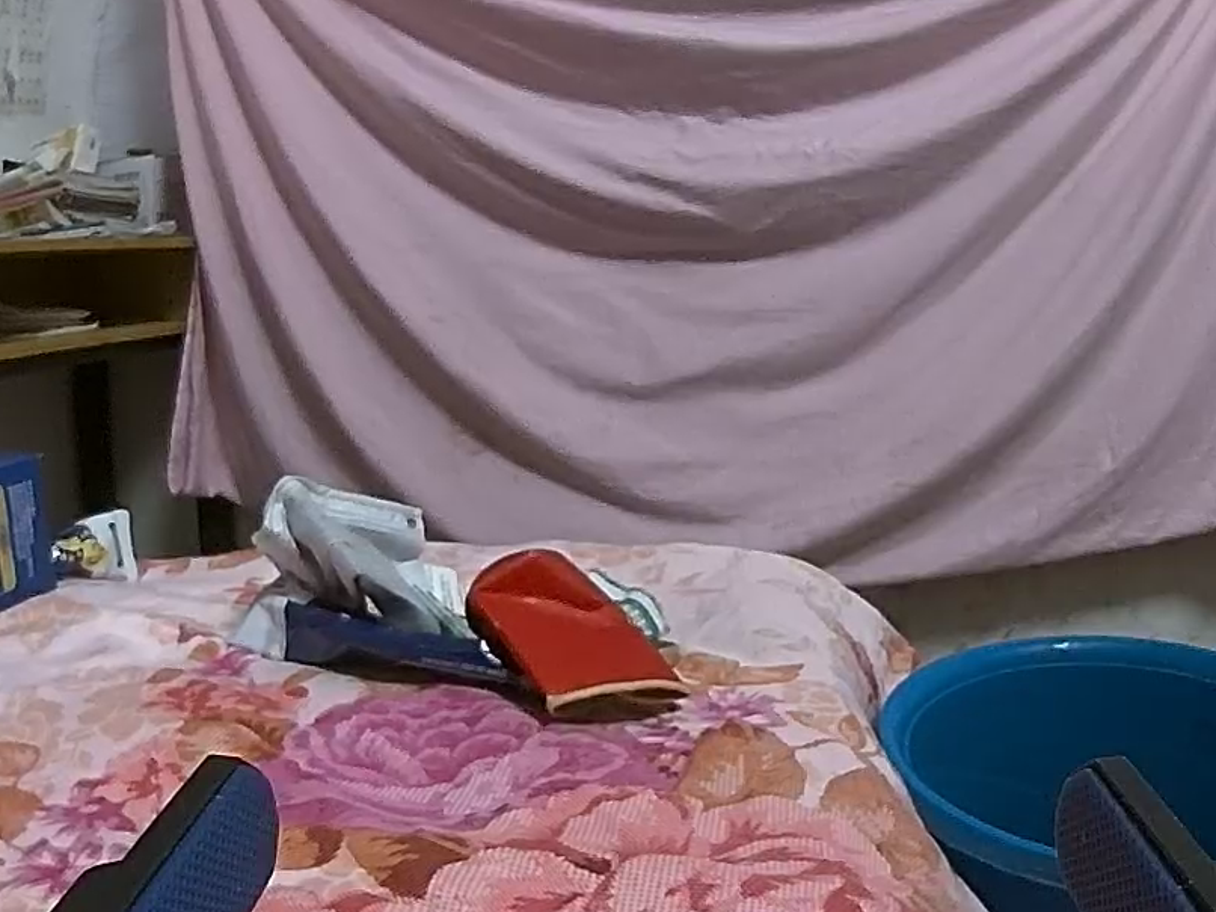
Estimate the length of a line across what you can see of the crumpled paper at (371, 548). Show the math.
Physical size ~ 4.8 cm
Opposite edges: (353, 613), (385, 501)
Apparent size = sqrt((385 - 353)**2 + (613 - 501)**2) = 116 px
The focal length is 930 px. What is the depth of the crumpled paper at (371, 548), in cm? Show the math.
Distance = focal length * physical size / apparent size = 930 * 4.8 / 116 = 38.5 cm
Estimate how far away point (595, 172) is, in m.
1.213
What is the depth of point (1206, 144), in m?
1.059
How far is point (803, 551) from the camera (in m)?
1.240
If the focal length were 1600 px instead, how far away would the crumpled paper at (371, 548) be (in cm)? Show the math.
Distance = focal length * physical size / apparent size = 1600 * 4.8 / 116 = 66.2 cm
